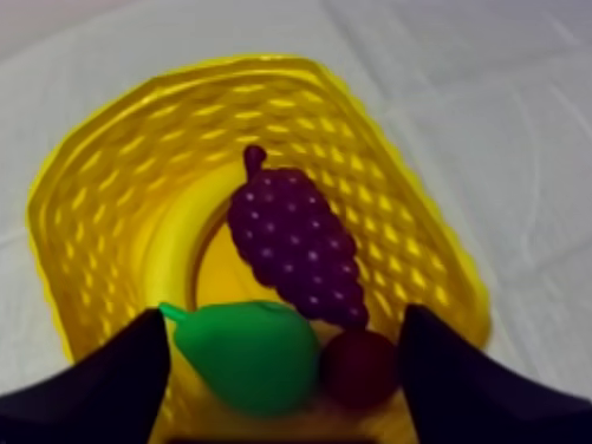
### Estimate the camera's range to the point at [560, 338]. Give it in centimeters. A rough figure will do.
28 centimeters from the camera.

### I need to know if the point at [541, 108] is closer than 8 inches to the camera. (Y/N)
N

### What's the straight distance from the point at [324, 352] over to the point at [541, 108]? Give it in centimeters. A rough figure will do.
It comes to 29 centimeters.

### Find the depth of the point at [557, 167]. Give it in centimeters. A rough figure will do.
33 centimeters.

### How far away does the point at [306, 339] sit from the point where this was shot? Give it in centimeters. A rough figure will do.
24 centimeters.

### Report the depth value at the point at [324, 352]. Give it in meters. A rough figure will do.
The point at [324, 352] sits about 0.25 meters away.

